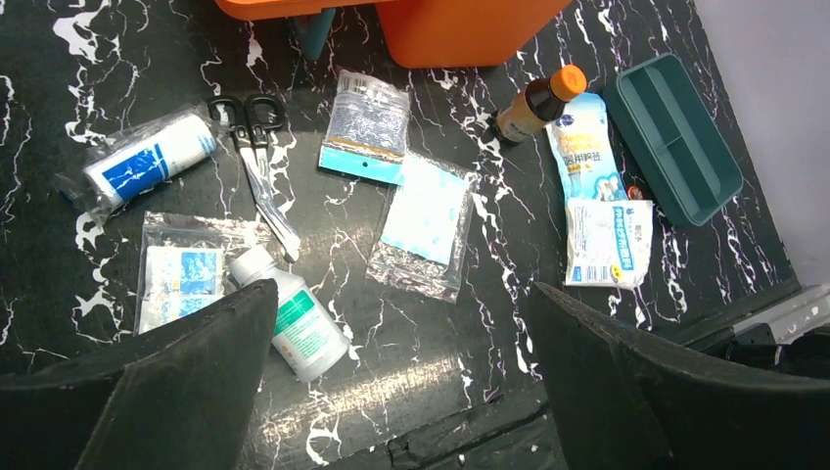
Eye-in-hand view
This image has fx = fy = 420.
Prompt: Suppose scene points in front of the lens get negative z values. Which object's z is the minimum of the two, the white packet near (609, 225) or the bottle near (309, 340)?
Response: the white packet

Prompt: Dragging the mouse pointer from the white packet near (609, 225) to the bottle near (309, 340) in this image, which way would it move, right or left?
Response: left

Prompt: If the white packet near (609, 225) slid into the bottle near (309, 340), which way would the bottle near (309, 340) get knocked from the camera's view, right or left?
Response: left

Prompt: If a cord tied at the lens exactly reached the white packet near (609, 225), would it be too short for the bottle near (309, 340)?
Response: no

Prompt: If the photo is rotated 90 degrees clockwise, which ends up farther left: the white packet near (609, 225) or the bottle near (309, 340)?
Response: the bottle

